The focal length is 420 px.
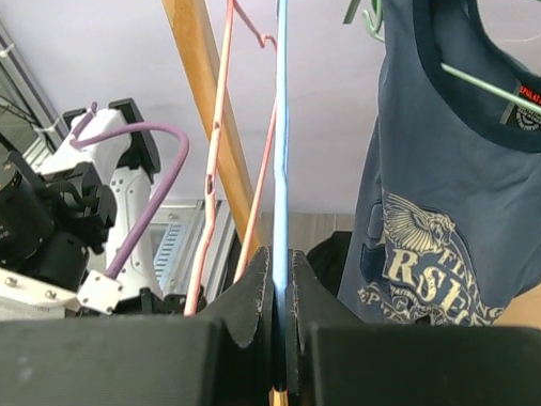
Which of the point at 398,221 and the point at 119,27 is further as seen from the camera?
the point at 119,27

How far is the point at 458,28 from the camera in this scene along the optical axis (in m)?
0.304

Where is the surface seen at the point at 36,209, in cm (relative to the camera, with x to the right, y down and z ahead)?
(-16.5, 0.5, 30.2)

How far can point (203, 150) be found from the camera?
73.1cm

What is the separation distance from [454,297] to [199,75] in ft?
1.033

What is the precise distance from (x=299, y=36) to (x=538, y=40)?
0.295 metres

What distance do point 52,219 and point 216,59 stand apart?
0.179m

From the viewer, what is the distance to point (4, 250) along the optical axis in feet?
0.943

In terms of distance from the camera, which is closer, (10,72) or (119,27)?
(119,27)

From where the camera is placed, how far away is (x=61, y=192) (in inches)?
14.31

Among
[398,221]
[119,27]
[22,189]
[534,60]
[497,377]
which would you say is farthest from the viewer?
[119,27]

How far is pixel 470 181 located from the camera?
348mm

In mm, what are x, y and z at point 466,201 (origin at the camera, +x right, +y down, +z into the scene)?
(173, -2, 361)

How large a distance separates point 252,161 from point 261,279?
0.622 meters

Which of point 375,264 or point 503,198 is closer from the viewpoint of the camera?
point 503,198

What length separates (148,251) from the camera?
548 millimetres

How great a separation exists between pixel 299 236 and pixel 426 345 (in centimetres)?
69.2

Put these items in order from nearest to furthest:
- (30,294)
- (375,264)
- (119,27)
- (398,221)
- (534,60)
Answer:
1. (30,294)
2. (398,221)
3. (375,264)
4. (534,60)
5. (119,27)

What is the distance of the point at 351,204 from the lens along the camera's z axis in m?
0.752

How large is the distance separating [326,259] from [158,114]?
0.355 meters

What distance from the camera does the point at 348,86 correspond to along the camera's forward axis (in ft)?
1.935

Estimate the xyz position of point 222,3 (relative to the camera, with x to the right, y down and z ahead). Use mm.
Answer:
(-61, -255, 540)

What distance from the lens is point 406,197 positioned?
39.7 centimetres
